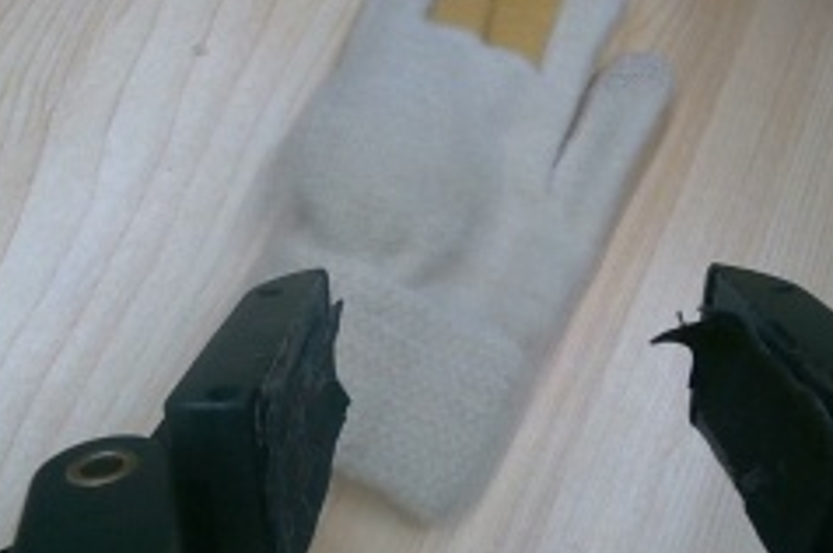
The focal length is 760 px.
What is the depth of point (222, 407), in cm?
7.6
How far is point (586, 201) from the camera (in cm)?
23.0
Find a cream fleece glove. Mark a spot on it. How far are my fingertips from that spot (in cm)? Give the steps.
Where the fingertips would meet: at (533, 353), depth ≈ 11.2 cm
Cream fleece glove: at (456, 155), depth ≈ 21.4 cm
Forward = object depth - fingertip depth = 21.4 - 11.2 = 10.2 cm
Right of the fingertips ≈ -1.2 cm
Down from the fingertips ≈ -5.4 cm
Straight-line distance = √(forward² + right² + down²) = √(10.2² + (-1.2)² + (-5.4)²) = 11.6 cm
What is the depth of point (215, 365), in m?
0.08
